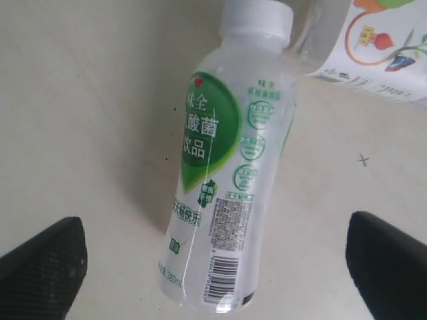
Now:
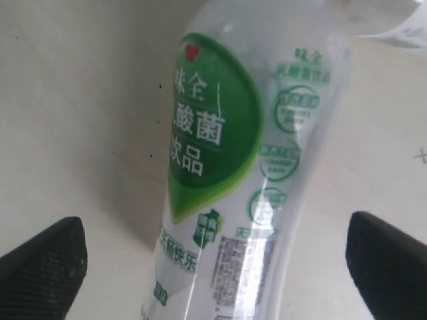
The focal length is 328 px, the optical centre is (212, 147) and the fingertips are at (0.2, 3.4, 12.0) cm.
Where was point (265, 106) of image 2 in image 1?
[242, 113]
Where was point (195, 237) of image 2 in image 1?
[199, 200]
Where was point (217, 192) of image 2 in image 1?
[214, 168]
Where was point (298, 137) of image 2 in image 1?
[263, 132]
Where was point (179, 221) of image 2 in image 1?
[188, 191]
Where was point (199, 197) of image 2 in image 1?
[202, 173]
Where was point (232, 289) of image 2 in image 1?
[223, 236]
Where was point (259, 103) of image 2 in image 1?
[239, 111]
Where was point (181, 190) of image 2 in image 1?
[190, 169]
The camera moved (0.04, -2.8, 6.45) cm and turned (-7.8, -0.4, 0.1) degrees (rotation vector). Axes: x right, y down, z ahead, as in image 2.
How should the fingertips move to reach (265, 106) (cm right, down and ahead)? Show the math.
Same point in image 1: (242, 113)
Lens distortion: small
With the camera's turn undone = (242, 113) rotated by (7.8, 0.4, -0.1) degrees = (245, 67)
Shift in y = 67 - 106 = -39 px
Pixels from centre = 67 - 147 = -80 px
Depth = (focal length * move down - pixels from centre * move ahead) / shift = (328 * (-2.8) - (-80) * 6.45) / (-39) = (-918.4 - (-516)) / (-39) = -402.4 / (-39) = 10.3 cm
Right of the camera = (x - centre x) * depth / focal length = (265 - 212) * 10.3 / 328 = 1.7 cm
Down from the camera = (y - centre y) * depth / focal length = (106 - 147) * 10.3 / 328 = -1.3 cm
From the fingertips = (right, down, depth) - fingertips = (1.7, -1.3, 10.3) - (0.2, 3.4, 12.0) = (1.5, -4.7, -1.7) cm
Between the fingers? no
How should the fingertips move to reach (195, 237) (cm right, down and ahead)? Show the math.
Same point in image 1: (199, 200)
Lens distortion: small
With the camera's turn undone = (199, 200) rotated by (7.8, 0.4, -0.1) degrees = (201, 155)
Shift in y = 155 - 237 = -82 px
Pixels from centre = 155 - 147 = 8 px
Depth = (focal length * move down - pixels from centre * move ahead) / shift = (328 * (-2.8) - 8 * 6.45) / (-82) = (-918.4 - 51.6) / (-82) = -970 / (-82) = 11.8 cm
Right of the camera = (x - centre x) * depth / focal length = (195 - 212) * 11.8 / 328 = -0.6 cm
Down from the camera = (y - centre y) * depth / focal length = (237 - 147) * 11.8 / 328 = 3.2 cm
From the fingertips = (right, down, depth) - fingertips = (-0.6, 3.2, 11.8) - (0.2, 3.4, 12.0) = (-0.8, -0.2, -0.2) cm
Between the fingers? yes
